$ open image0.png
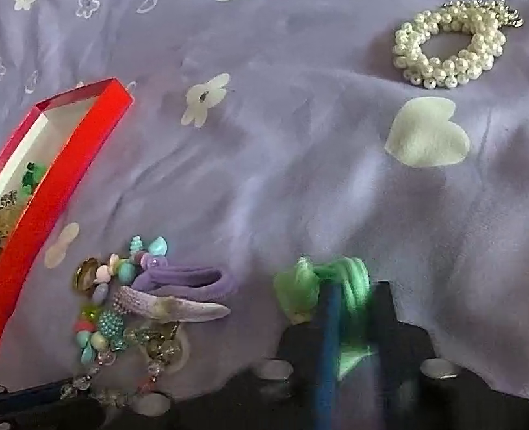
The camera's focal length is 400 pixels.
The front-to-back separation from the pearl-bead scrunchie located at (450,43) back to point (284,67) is 2.0 inches.
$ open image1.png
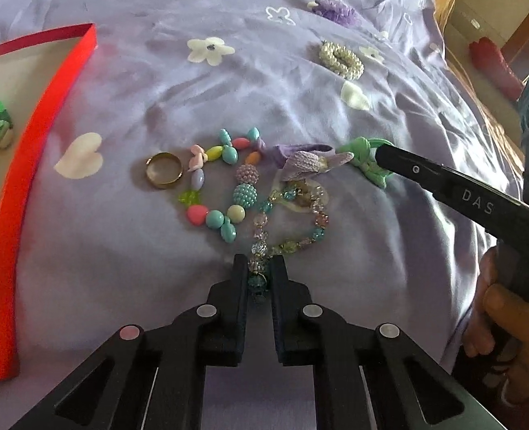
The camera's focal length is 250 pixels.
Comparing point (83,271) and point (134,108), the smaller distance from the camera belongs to point (83,271).
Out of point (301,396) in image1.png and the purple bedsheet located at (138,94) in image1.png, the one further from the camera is the purple bedsheet located at (138,94) in image1.png.
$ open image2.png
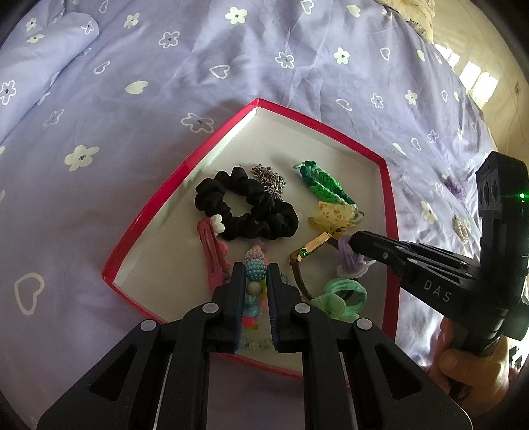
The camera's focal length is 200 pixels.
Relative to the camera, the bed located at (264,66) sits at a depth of 11.9 inches.
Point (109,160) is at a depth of 6.3 inches.
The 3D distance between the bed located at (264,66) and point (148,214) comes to 13.4 inches.
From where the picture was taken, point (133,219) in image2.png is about 5.6 inches away.
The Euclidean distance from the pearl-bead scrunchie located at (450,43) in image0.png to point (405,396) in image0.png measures 6.9 inches.
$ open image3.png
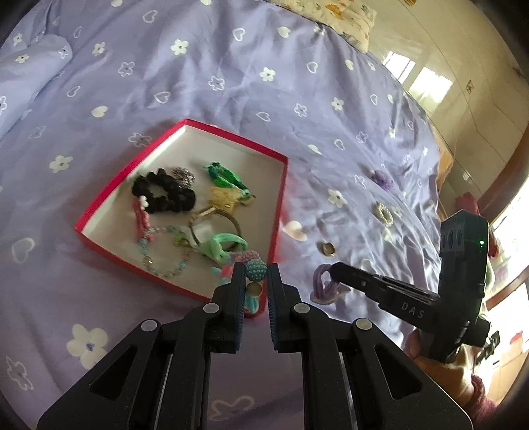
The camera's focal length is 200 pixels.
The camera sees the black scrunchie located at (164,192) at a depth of 9.6 inches.
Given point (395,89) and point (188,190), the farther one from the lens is point (395,89).
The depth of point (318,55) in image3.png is 17.3 inches.
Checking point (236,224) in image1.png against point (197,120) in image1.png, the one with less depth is point (236,224) in image1.png.
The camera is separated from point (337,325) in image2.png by 2.7 inches.
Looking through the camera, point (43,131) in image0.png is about 17.0 inches away.
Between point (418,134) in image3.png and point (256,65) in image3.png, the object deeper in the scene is point (418,134) in image3.png.
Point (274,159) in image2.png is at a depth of 8.9 inches.
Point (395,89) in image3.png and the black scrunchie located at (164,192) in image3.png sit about 35.2 inches from each other.
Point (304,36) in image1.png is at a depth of 9.5 inches.
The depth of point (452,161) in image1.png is 7.9 inches.
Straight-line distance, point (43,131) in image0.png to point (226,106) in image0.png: 12.7 inches.
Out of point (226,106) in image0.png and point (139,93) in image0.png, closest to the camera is point (226,106) in image0.png.
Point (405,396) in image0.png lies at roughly 2.8 inches from the camera.
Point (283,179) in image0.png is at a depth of 7.2 inches.
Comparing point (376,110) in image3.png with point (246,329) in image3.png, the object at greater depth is point (376,110) in image3.png.
